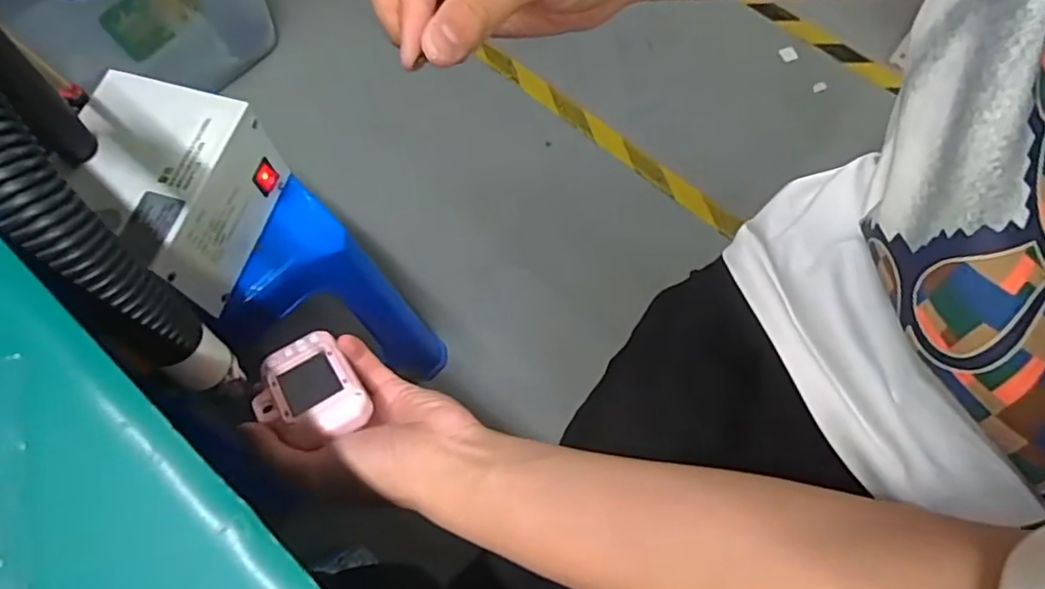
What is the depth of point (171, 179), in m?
0.48
